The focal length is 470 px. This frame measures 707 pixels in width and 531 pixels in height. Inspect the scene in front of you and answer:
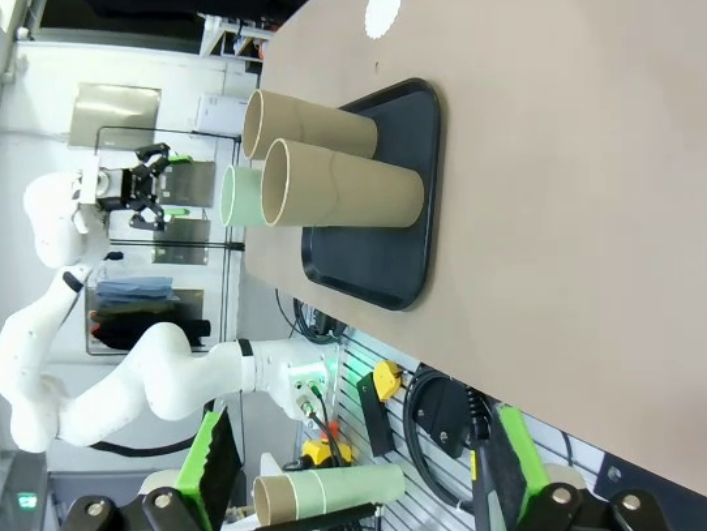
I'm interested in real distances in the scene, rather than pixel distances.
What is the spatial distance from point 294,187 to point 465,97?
19.5 cm

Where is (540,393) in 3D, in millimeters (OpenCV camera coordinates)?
(151, 101, 349)

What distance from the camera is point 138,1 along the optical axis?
197.7 centimetres

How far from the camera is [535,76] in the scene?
0.364 metres

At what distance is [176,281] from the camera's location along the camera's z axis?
4029 mm

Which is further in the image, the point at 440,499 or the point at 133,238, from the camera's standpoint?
the point at 133,238

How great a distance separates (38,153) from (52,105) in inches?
17.42

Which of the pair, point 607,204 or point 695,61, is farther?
point 607,204

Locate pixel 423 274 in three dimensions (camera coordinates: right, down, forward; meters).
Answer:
(0.072, 0.009, 0.483)

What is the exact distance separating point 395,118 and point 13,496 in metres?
4.605

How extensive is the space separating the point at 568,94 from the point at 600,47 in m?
0.049

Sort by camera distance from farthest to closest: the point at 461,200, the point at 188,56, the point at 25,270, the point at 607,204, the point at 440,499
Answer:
the point at 188,56 → the point at 25,270 → the point at 440,499 → the point at 461,200 → the point at 607,204

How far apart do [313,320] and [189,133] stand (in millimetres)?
3517

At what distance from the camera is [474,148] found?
1.423 ft

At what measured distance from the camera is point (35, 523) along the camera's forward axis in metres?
2.928

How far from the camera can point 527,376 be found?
1.195 feet

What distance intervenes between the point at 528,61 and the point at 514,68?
18 mm

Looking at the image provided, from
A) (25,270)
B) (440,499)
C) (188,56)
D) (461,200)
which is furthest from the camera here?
(188,56)

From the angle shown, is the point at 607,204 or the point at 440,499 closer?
the point at 607,204

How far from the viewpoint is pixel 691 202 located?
0.801 feet

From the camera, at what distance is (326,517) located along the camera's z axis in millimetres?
636

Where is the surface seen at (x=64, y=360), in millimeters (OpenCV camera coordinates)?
(-2644, 841, 3686)

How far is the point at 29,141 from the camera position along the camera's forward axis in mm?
3319
